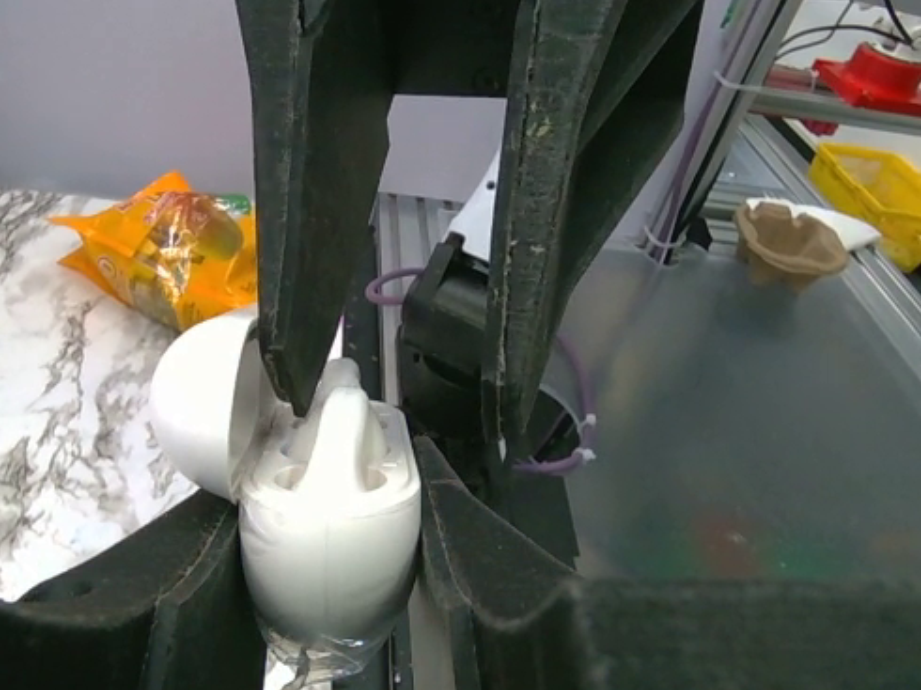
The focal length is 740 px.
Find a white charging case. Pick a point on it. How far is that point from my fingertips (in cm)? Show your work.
Where the fingertips would meet: at (341, 455), depth ≈ 14.9 cm
White charging case: at (324, 484), depth ≈ 8.9 cm
Ahead = object depth - fingertip depth = 8.9 - 14.9 = -6.0 cm
Right of the fingertips ≈ 0.0 cm
Down from the fingertips ≈ -0.4 cm
Distance = √(ahead² + right² + down²) = √((-6.0)² + 0.0² + (-0.4)²) = 6.0 cm
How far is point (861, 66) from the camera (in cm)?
113.2
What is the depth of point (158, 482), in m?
0.474
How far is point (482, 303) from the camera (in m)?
0.434
